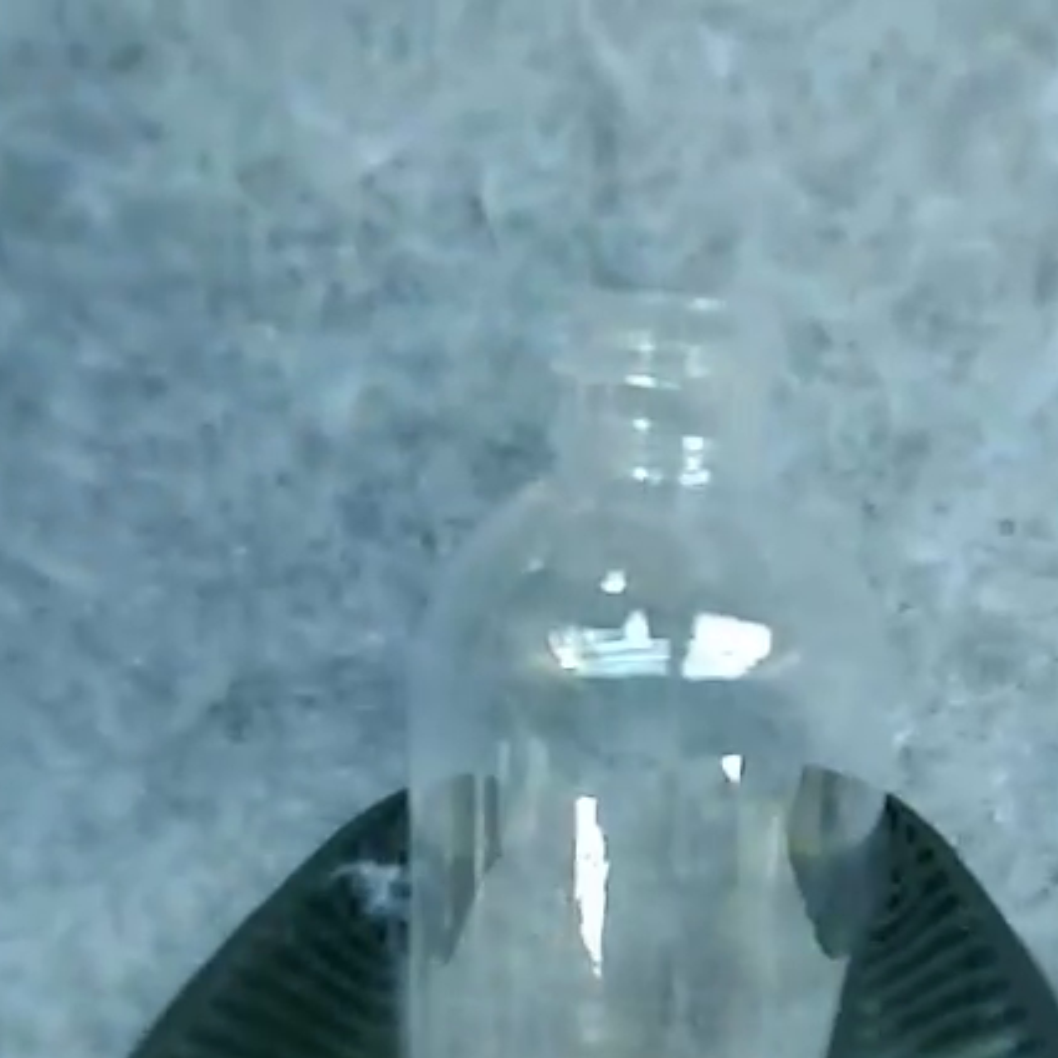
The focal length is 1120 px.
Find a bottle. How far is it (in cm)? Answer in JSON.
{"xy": [651, 743], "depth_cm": 11.0}
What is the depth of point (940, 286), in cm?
11.3
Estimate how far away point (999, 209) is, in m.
0.11
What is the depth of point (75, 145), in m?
0.10
